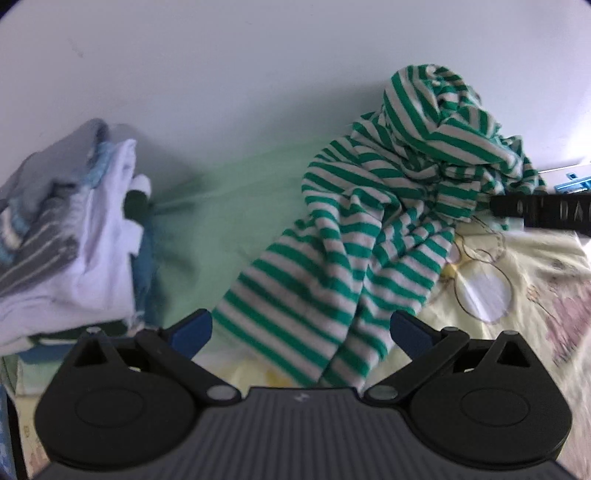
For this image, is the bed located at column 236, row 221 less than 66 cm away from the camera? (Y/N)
Y
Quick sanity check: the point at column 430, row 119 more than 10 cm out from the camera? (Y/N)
Y
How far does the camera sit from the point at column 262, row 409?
about 5.5 cm
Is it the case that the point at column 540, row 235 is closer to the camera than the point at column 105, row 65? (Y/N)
N
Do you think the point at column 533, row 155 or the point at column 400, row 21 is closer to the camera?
the point at column 400, row 21
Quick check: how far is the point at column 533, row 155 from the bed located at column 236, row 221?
about 62.9 cm
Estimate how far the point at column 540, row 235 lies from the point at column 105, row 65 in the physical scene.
about 49.6 cm
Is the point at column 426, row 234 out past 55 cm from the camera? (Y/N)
N
